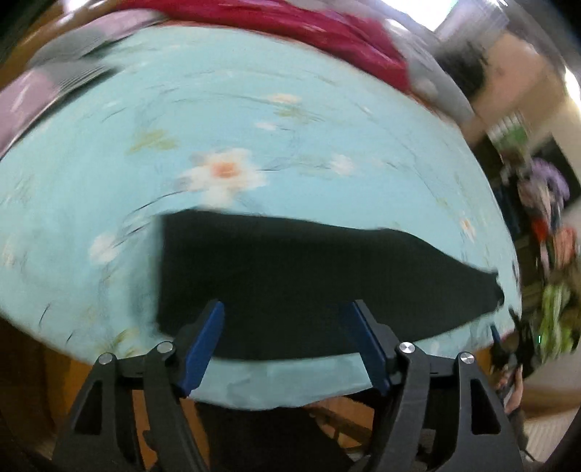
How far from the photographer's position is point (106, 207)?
19.5cm

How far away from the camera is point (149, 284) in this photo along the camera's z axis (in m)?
0.189

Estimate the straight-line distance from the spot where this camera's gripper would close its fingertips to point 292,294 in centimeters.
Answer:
10.5

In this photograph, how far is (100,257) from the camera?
0.574 ft

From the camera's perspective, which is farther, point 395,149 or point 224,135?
point 395,149

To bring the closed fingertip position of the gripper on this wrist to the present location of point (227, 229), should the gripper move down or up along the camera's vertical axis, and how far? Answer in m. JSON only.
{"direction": "up", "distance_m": 0.050}

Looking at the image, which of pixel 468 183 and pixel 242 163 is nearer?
pixel 242 163

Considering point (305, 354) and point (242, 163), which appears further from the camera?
point (242, 163)

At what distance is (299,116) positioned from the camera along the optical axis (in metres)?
0.381

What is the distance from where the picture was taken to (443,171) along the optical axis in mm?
540

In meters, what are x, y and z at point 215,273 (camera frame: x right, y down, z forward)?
(-0.072, 0.030, 0.215)

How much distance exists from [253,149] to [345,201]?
0.157 meters

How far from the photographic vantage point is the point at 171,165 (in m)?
0.247

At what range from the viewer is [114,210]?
19.8 cm

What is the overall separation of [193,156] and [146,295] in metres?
0.185

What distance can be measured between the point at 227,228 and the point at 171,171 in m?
0.109

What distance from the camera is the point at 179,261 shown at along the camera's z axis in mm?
208

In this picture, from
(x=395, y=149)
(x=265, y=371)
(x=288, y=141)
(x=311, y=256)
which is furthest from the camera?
(x=395, y=149)

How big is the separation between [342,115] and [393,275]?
0.372 metres

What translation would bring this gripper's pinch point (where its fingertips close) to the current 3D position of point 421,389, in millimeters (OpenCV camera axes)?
(43, 11, -81)

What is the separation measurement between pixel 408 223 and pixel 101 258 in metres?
0.456

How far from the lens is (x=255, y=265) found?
23.2 cm

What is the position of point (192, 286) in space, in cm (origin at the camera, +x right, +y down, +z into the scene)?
(-9.2, 4.2, 20.4)

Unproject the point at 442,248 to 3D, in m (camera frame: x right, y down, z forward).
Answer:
(0.314, 0.010, 0.371)

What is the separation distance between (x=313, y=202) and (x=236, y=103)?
9.36 inches

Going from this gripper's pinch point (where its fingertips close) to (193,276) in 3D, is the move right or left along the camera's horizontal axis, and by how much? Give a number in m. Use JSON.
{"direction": "left", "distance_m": 0.092}

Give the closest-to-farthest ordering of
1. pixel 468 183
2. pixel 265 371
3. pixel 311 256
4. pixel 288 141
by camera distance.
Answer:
1. pixel 265 371
2. pixel 311 256
3. pixel 288 141
4. pixel 468 183
